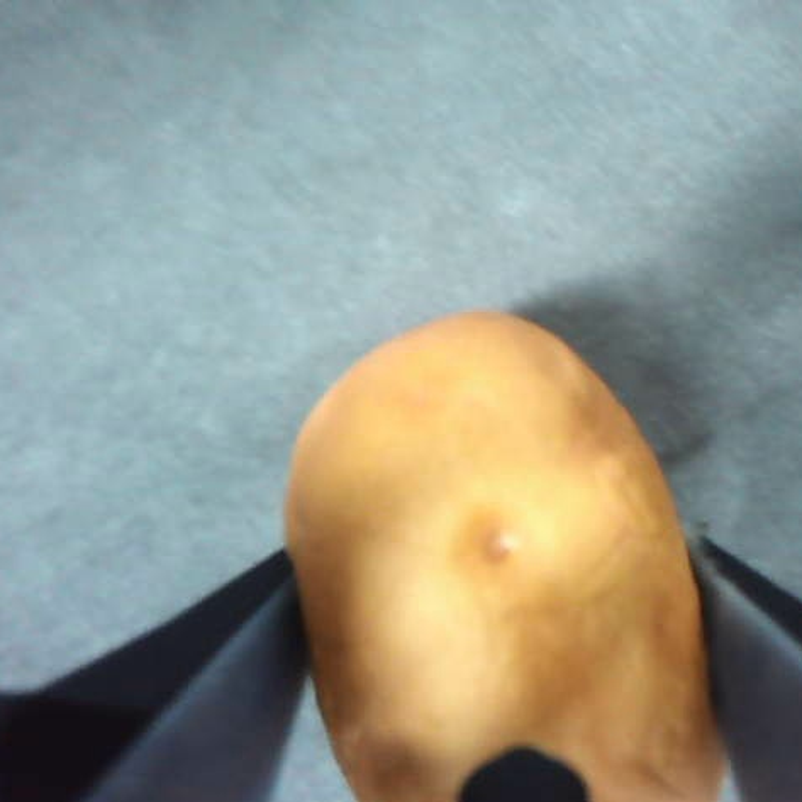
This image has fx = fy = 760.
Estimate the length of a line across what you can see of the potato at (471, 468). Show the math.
True size ≈ 5.7 cm
Endpoints: (441, 319), (528, 745)
Size in the image = sqrt((528 - 441)^2 + (745 - 319)^2) = 435 px
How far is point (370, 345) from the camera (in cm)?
14.0
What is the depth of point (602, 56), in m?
0.139
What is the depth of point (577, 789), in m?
0.077
